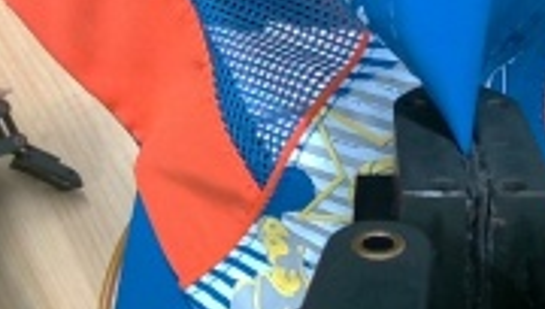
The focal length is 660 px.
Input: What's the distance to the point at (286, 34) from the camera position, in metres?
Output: 0.136 m
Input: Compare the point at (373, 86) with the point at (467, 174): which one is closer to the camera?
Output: the point at (467, 174)
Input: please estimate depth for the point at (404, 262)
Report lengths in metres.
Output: 0.068 m
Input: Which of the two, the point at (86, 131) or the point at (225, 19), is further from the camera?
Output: the point at (86, 131)
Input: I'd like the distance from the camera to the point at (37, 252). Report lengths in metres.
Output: 0.450 m
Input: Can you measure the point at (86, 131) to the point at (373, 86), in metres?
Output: 0.384 m
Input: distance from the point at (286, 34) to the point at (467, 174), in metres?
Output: 0.063 m
